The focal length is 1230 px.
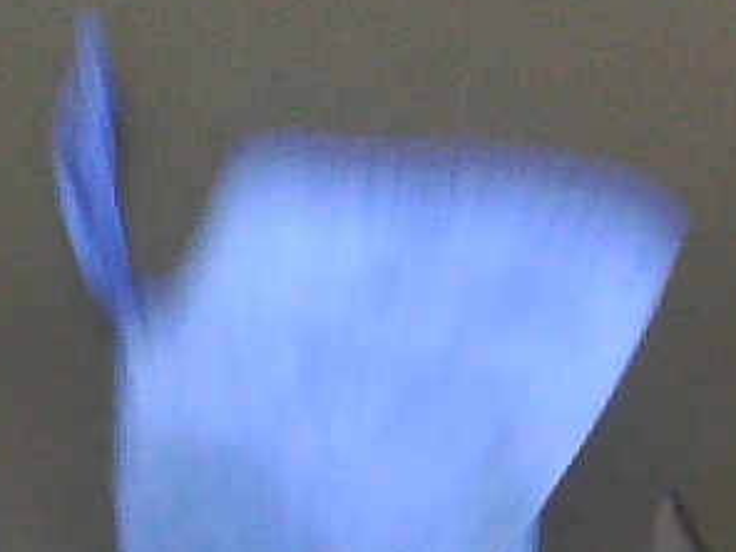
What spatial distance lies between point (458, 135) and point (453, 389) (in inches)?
2.47

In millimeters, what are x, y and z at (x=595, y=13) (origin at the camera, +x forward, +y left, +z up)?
(274, -50, 59)

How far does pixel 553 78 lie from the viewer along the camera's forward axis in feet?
0.89

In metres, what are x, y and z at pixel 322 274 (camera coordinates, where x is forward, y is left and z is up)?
(0.239, 0.009, 0.000)

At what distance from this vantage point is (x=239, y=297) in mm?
239

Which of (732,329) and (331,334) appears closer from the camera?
(331,334)

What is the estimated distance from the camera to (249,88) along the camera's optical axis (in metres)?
0.27

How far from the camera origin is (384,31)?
270 millimetres

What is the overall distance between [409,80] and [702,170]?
0.07 meters

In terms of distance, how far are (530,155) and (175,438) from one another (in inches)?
3.91

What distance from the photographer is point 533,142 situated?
0.27m

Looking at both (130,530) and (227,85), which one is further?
(227,85)

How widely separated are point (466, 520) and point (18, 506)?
0.09 meters

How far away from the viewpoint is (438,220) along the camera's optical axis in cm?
24.5

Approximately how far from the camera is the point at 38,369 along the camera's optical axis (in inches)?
9.88

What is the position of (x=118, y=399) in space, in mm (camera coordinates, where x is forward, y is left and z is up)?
(251, 51, -25)

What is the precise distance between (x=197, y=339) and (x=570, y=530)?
0.09 metres

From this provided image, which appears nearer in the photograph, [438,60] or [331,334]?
[331,334]

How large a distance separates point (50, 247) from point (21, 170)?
0.059 feet

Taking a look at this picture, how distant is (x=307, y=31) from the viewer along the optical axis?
269 millimetres

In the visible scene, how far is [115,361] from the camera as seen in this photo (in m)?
0.25
